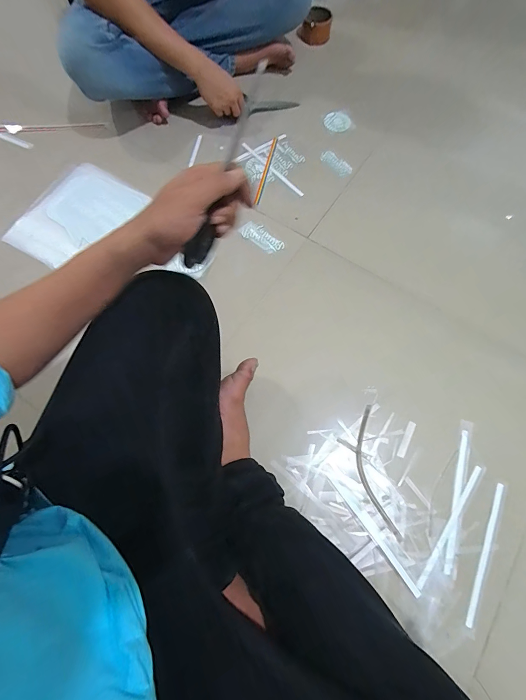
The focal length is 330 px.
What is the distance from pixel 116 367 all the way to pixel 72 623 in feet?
0.86

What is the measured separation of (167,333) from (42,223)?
0.52 m

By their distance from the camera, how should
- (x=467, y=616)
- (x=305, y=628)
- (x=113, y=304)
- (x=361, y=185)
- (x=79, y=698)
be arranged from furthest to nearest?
1. (x=361, y=185)
2. (x=467, y=616)
3. (x=113, y=304)
4. (x=305, y=628)
5. (x=79, y=698)

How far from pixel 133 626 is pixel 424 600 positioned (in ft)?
1.46

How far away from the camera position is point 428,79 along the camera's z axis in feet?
3.52

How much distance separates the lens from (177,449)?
0.46m

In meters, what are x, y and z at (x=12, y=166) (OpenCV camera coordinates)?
(-0.640, -0.470, 0.853)

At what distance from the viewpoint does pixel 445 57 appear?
1054 mm

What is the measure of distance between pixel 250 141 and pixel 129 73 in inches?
11.46

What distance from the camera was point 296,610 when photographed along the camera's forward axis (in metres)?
0.37

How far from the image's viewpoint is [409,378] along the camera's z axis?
63.2 centimetres

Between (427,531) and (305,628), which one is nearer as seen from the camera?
(305,628)

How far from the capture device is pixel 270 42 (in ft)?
2.81

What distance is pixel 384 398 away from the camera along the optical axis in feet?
2.02

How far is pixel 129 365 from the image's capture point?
0.44 metres

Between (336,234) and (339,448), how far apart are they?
45.9 centimetres

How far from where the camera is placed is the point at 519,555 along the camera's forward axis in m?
0.54

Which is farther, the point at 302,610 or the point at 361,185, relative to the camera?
the point at 361,185

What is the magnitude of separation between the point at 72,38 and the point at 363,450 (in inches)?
37.07

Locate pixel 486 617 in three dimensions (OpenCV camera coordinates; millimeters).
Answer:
(339, 408, 507)

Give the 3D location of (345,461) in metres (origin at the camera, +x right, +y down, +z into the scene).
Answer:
(0.145, 0.195, 0.582)

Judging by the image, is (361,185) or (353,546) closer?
(353,546)

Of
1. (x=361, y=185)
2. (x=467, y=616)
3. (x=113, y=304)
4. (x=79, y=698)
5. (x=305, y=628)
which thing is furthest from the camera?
(x=361, y=185)
